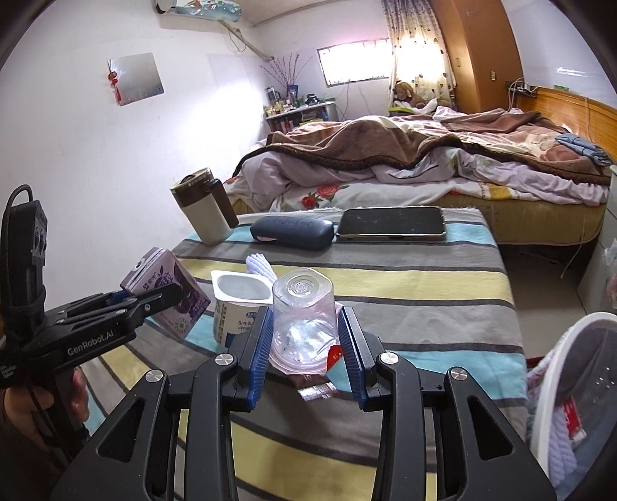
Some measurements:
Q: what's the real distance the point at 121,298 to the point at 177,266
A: 2.6 in.
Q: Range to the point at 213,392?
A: 2.4 in.
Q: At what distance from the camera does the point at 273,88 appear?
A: 91.6 in.
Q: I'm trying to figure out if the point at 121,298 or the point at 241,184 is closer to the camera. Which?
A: The point at 121,298.
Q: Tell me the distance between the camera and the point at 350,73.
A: 80.7 in.
